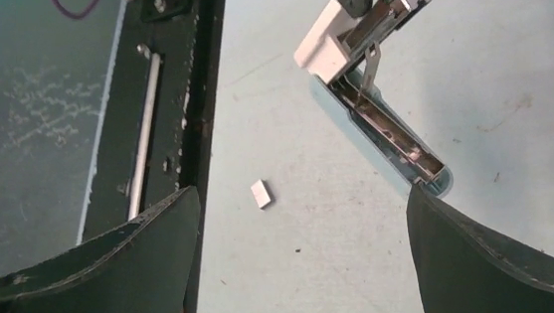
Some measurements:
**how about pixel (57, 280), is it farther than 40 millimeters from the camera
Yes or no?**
Yes.

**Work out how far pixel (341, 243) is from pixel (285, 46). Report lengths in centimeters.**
Roughly 19.2 centimeters.

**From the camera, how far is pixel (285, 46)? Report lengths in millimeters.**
The depth is 402 millimeters.

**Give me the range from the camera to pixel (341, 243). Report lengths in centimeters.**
Close to 31.9 centimeters.

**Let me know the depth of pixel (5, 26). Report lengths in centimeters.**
It's 69.3 centimeters away.

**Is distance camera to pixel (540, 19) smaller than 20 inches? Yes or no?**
Yes.

